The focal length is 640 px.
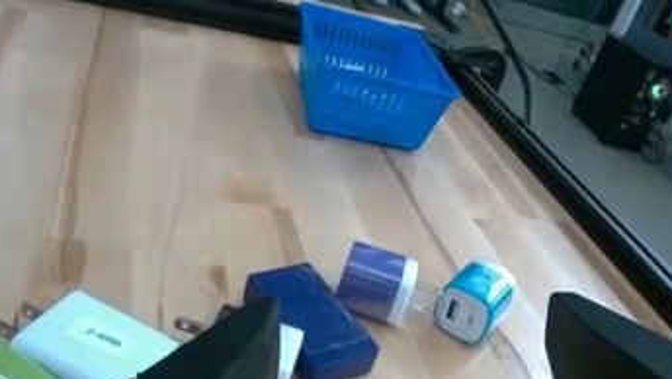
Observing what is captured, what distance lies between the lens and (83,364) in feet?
0.710

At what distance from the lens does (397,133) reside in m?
0.486

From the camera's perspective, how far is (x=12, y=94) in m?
0.408

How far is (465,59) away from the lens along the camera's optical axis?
68.0 cm

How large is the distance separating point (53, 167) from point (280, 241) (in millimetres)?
129

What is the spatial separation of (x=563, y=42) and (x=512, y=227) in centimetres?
485.2

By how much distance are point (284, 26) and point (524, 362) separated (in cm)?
43.2

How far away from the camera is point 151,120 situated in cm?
42.9

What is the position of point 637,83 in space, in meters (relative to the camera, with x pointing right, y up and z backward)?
(1.583, 0.557, -3.267)

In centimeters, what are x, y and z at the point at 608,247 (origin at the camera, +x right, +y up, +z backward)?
(19.5, -4.1, -44.2)

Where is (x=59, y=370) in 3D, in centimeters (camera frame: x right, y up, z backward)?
(-9.2, -6.1, -21.4)

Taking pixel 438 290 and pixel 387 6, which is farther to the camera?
pixel 387 6

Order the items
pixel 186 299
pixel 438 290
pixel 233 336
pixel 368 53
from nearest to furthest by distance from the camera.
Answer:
pixel 233 336 < pixel 186 299 < pixel 438 290 < pixel 368 53

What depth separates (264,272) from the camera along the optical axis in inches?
11.68

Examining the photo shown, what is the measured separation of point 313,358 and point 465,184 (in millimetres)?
257

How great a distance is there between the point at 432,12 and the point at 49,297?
4498mm

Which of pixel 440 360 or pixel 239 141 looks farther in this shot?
pixel 239 141

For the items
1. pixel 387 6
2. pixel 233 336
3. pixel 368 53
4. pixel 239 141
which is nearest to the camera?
pixel 233 336

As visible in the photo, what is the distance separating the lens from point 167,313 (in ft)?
0.921

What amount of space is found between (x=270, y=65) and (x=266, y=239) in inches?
10.61

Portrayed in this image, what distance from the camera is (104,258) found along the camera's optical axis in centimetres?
30.1

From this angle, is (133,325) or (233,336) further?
(133,325)

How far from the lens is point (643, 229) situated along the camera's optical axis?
2.569 metres
